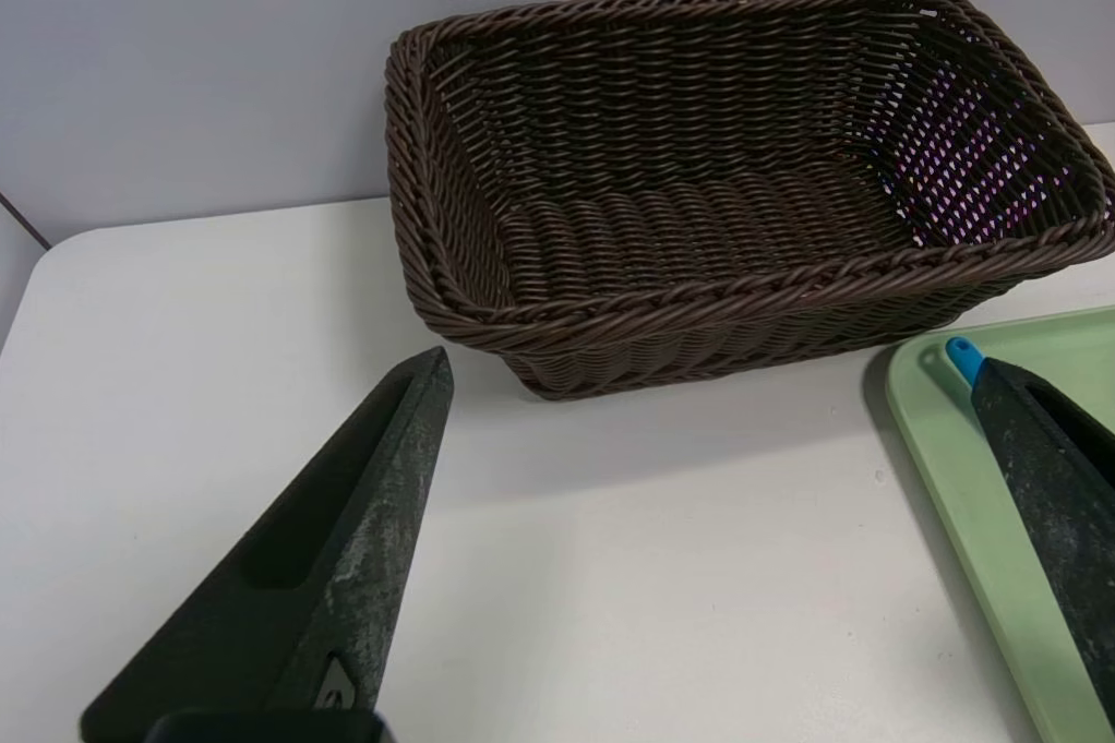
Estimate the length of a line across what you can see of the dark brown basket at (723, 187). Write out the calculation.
True size ≈ 29.8 cm
Edges: (395, 224), (1076, 124)
Size in the image = sqrt((1076 - 395)^2 + (224 - 124)^2) = 688 px
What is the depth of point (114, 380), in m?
0.345
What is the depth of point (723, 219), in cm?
40.5
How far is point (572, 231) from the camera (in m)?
0.394
